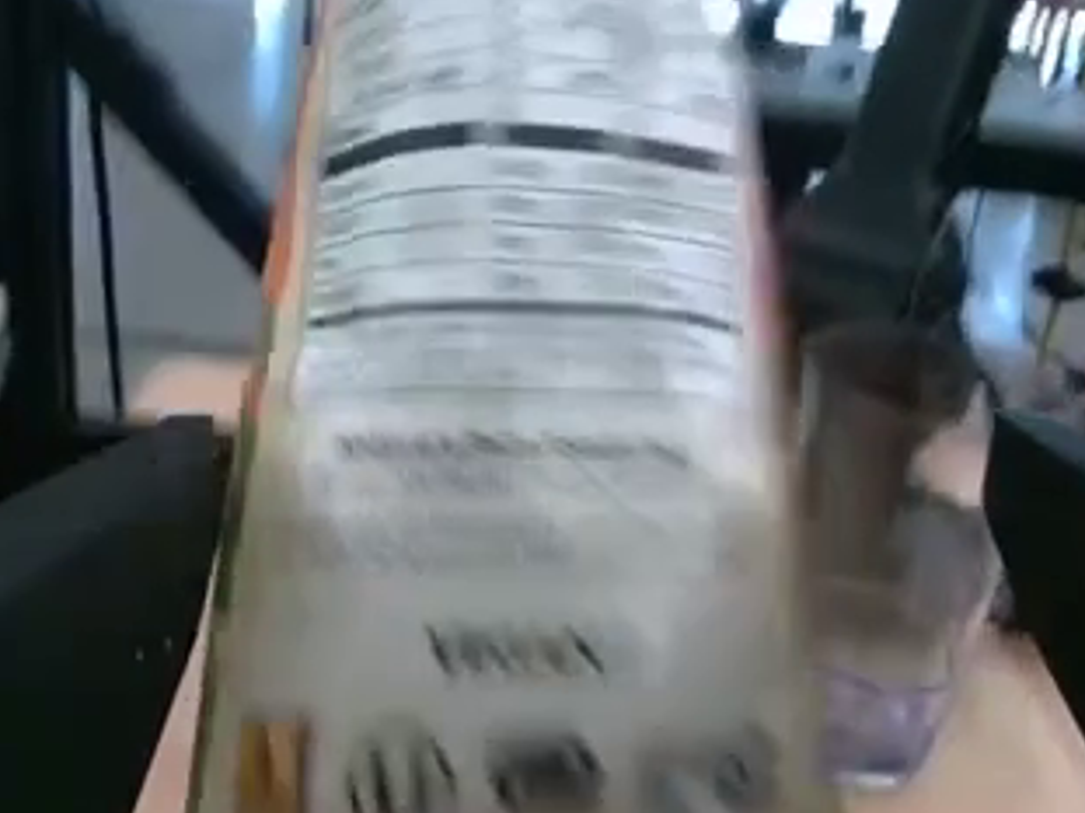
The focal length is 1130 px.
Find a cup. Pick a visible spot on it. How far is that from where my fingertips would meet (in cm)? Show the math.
Where the fingertips would meet: pixel (624, 454), depth ≈ 10.9 cm
Cup: pixel (905, 567), depth ≈ 37.5 cm
Ahead = object depth - fingertip depth = 37.5 - 10.9 = 26.6 cm
Right of the fingertips ≈ 12.0 cm
Down from the fingertips ≈ 8.3 cm
Distance = √(ahead² + right² + down²) = √(26.6² + 12.0² + 8.3²) = 30.3 cm
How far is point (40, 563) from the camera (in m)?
0.072
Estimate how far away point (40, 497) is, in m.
0.083
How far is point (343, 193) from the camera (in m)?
0.103
